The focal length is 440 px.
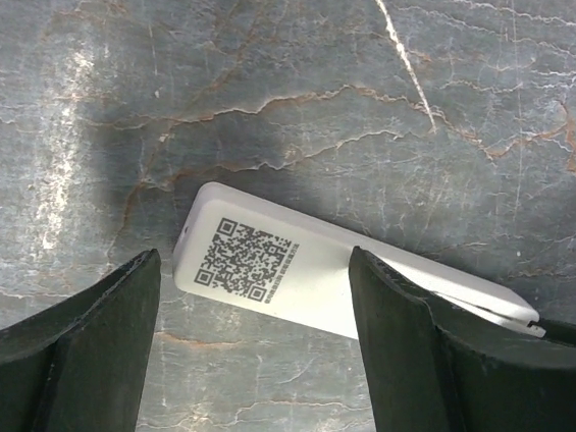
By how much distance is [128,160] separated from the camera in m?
0.146

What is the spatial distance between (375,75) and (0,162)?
13.1 centimetres

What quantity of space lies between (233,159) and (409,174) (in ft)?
0.230

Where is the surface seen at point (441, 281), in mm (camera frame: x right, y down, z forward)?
(58, 25, 171)

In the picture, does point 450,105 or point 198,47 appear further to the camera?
point 450,105

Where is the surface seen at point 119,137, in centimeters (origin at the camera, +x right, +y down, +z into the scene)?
(-5.6, -2.6, 14.2)

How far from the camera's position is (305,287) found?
0.159m

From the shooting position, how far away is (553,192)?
0.197m

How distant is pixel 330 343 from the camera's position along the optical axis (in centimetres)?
19.4

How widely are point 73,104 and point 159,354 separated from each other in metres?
0.100

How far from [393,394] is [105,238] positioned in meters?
0.107

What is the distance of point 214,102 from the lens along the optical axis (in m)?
0.147

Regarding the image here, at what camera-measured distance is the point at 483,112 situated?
0.574 ft

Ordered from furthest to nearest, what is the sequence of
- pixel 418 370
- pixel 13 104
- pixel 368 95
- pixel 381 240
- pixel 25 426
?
1. pixel 381 240
2. pixel 368 95
3. pixel 13 104
4. pixel 418 370
5. pixel 25 426

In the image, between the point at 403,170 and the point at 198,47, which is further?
the point at 403,170

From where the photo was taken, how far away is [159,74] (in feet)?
0.456

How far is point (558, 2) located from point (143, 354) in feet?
0.627

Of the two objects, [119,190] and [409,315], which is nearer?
[409,315]

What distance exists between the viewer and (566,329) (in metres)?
0.195

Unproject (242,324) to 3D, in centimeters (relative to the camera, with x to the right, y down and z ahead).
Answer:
(-1.9, 4.4, 17.9)

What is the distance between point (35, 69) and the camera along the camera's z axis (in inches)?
5.08

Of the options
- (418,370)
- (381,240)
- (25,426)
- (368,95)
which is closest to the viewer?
(25,426)
